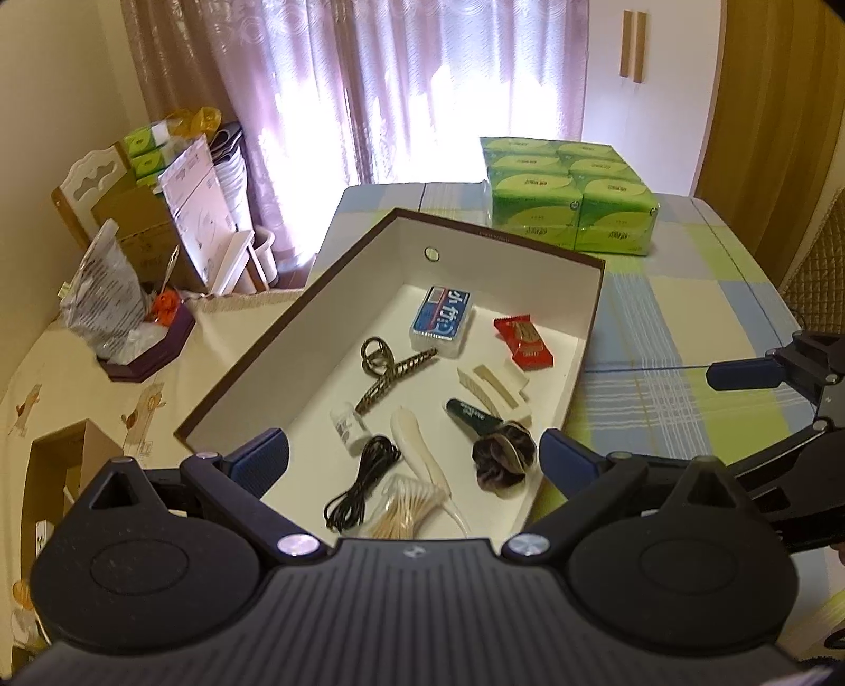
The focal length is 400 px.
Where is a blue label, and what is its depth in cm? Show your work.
Pixel: (441, 313)
Edge pixels: (421, 306), (463, 317)
Size in the image = sqrt((463 - 421)**2 + (317 - 306)**2) = 43 px
Real size ~ 4.9 cm
Depth = focal length * real size / size in the image = 400 * 4.9 / 43 = 45.6 cm
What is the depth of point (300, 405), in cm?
39.3
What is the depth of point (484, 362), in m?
0.401
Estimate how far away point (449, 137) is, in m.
1.419
